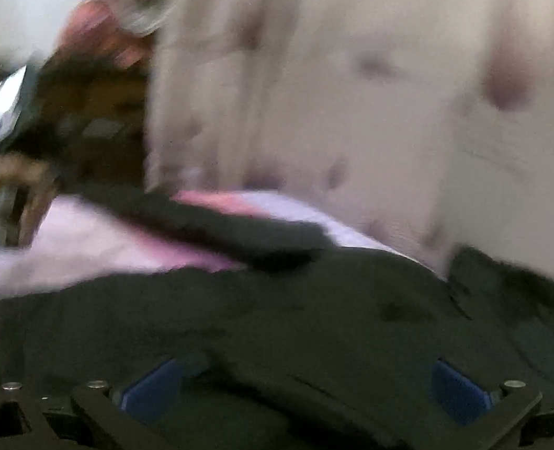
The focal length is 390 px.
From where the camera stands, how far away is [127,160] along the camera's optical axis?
1.082 m

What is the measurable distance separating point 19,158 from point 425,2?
66.0 cm

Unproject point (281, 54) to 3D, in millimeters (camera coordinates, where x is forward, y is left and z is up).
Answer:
(760, -3, 355)

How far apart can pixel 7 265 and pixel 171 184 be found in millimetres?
779

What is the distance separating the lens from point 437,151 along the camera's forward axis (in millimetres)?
614

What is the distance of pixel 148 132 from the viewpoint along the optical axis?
1.077 meters

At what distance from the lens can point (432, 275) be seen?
0.521 m

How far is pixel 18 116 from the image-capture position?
0.972 feet

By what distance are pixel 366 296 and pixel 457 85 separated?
1.349ft

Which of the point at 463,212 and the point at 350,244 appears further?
the point at 350,244

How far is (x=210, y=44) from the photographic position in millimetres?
1030

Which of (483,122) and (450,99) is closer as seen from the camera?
(483,122)

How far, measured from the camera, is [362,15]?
663mm

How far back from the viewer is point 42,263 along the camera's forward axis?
15.95 inches

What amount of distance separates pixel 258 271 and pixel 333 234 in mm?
288

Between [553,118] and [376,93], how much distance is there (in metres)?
0.335

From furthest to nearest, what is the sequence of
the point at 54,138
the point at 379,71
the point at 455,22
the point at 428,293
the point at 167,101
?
the point at 167,101 → the point at 379,71 → the point at 455,22 → the point at 428,293 → the point at 54,138

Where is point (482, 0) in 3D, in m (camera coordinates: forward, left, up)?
(0.508, -0.324, 0.389)

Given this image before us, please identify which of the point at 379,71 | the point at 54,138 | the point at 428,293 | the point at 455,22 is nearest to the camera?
the point at 54,138

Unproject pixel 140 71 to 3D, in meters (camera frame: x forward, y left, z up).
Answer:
(1.005, 0.388, 0.439)

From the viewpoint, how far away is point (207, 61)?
41.04 inches

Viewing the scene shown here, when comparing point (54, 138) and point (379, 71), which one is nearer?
point (54, 138)

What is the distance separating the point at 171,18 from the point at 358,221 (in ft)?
2.566
